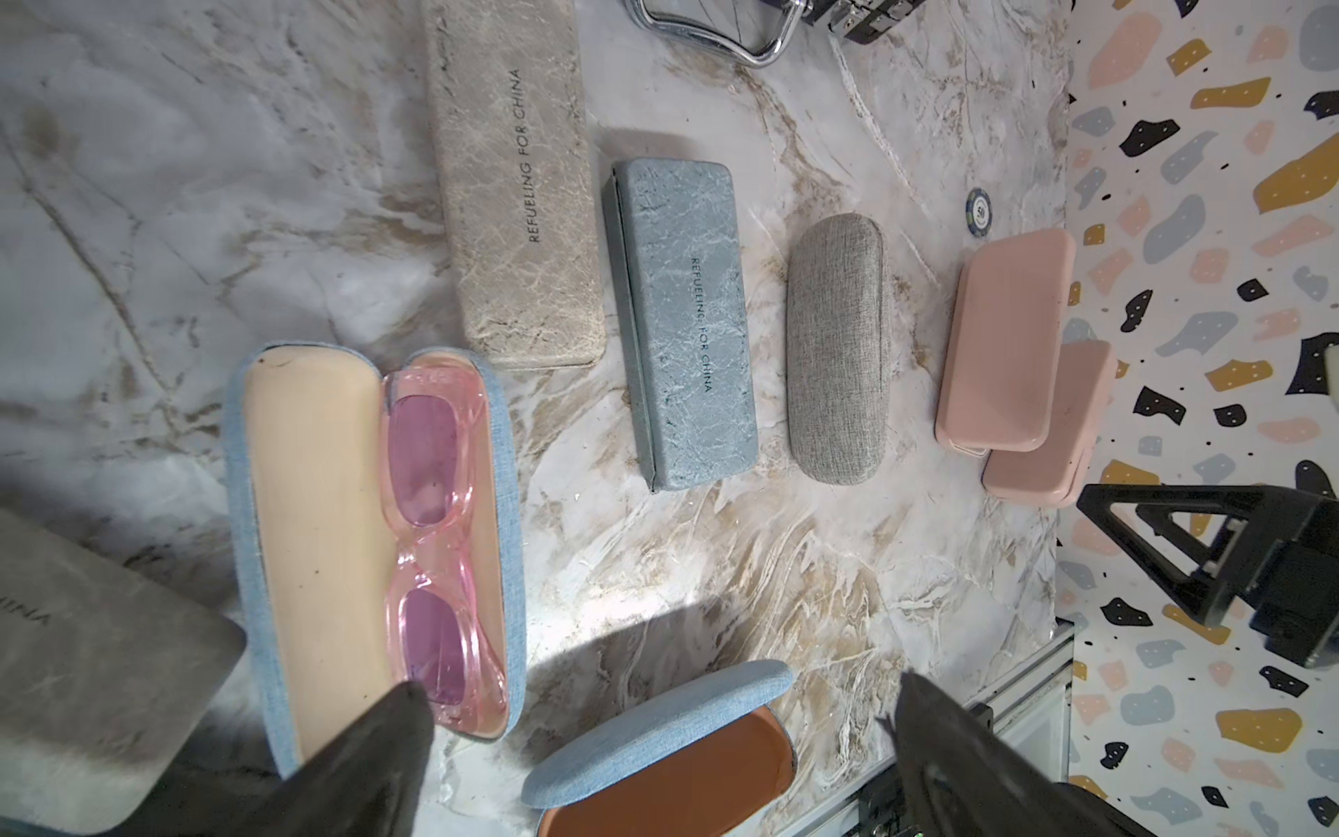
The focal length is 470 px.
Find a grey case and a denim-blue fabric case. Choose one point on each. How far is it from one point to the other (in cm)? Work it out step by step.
Grey case: pixel (671, 224), depth ~ 23.6 cm
Denim-blue fabric case: pixel (681, 716), depth ~ 24.1 cm
Offset across the image ~ 23.3 cm
Depth offset = 24.1 - 23.6 = 0.5 cm
Distance = sqrt(offset across the image**2 + depth offset**2) = sqrt(23.3**2 + 0.5**2) = 23.3 cm
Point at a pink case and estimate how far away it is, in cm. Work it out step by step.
Position in the image: (997, 388)
Edge pixels: (989, 448), (1020, 235)
Size in the image = sqrt((1020 - 989)**2 + (448 - 235)**2) = 215 px
True size ~ 15.9 cm
Depth = focal length * true size / size in the image = 470 * 15.9 / 215 = 34.8 cm
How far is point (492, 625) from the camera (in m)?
0.19
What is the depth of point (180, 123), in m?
0.17
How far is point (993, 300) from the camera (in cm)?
37.9
